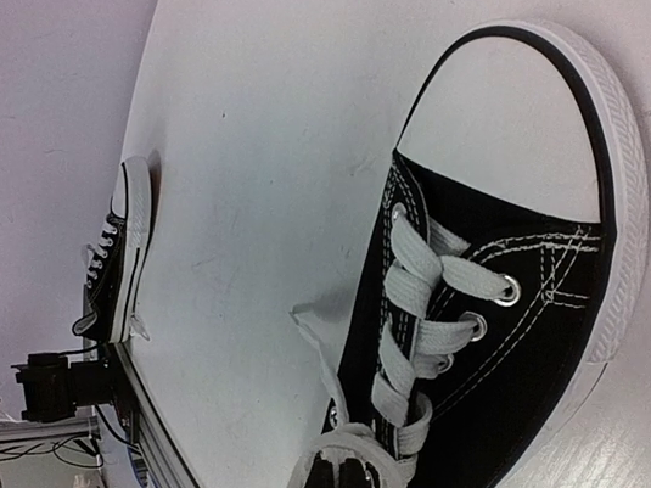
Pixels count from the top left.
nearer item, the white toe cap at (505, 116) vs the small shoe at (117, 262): the white toe cap
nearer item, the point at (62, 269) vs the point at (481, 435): the point at (481, 435)
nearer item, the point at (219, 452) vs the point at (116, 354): the point at (219, 452)
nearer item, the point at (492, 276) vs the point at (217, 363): the point at (492, 276)
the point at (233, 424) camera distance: 0.286 m
